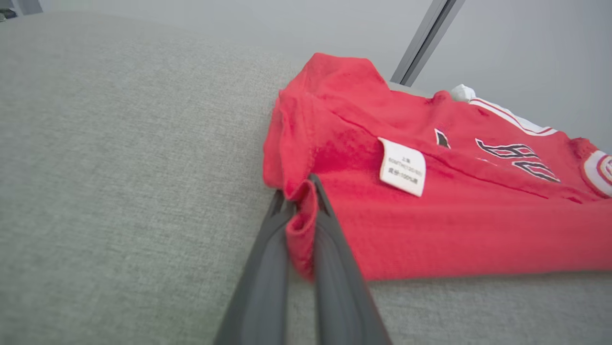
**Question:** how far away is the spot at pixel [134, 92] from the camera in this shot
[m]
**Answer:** 0.178

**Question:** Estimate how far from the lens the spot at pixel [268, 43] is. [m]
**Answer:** 0.583

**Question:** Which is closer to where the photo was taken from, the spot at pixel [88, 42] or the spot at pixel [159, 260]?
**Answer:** spot at pixel [159, 260]

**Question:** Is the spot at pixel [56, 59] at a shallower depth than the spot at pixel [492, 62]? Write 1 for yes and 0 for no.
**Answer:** 1

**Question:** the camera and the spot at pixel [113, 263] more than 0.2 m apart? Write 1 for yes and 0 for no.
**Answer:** 0

